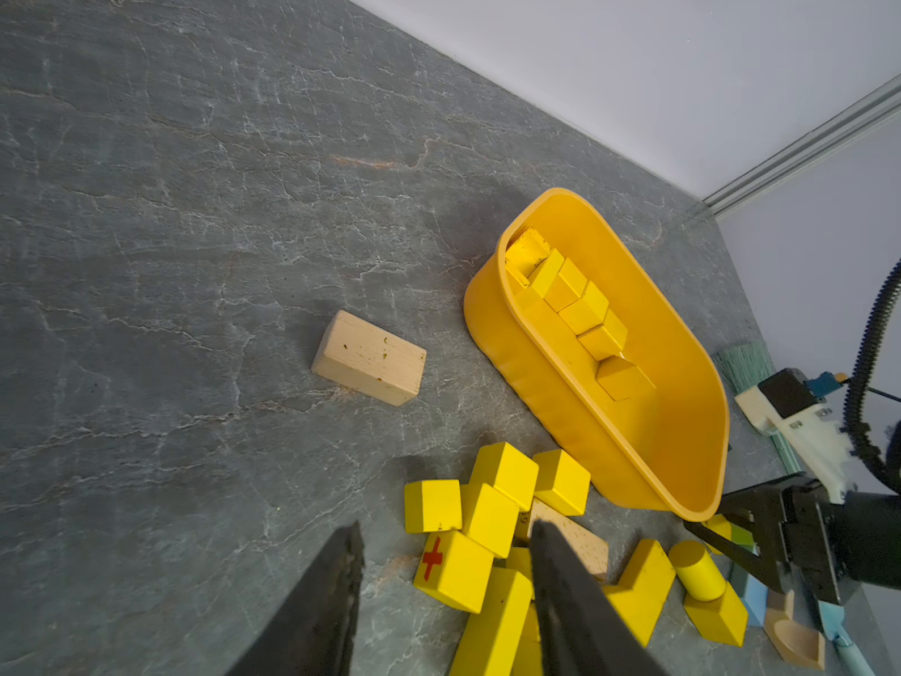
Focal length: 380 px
- forward gripper travel left to the yellow cylinder located at (696, 568): 128 millimeters
- jaws-to-yellow building block located at (484, 653) translation: 24 millimeters right, 143 millimeters down, 44 millimeters forward
- gripper approach offset of the red cross: 74 millimeters
